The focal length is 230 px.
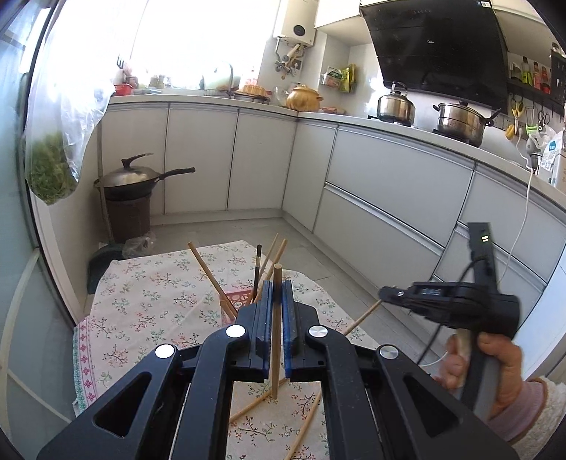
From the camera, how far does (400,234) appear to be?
836mm

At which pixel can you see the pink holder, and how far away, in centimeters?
(237,298), 41.4 centimeters

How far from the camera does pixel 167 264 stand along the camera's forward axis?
0.564 meters

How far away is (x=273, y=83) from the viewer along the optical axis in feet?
5.415

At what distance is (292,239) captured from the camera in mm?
1436

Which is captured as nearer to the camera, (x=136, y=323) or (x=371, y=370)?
(x=371, y=370)

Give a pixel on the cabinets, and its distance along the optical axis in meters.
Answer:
(389, 182), 0.860 meters

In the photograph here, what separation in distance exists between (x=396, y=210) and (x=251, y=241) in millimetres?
819

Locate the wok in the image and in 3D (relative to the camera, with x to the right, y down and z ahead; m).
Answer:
(131, 179), at (-0.655, -0.223, 0.809)

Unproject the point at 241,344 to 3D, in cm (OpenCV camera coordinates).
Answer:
(-1.5, 4.2, 7.5)

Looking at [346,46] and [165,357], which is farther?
[346,46]

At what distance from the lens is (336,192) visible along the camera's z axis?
114.5cm

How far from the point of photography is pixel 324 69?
1482 mm

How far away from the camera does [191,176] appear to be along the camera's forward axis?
47.88 inches

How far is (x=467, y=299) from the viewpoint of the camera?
137 millimetres

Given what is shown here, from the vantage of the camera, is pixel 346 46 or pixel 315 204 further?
pixel 346 46

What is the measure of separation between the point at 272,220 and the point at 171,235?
2.346ft

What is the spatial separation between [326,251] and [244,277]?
785 mm

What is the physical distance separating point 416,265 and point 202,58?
6.617 feet

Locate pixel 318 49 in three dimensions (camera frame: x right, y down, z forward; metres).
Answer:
(0.305, -1.508, 1.443)
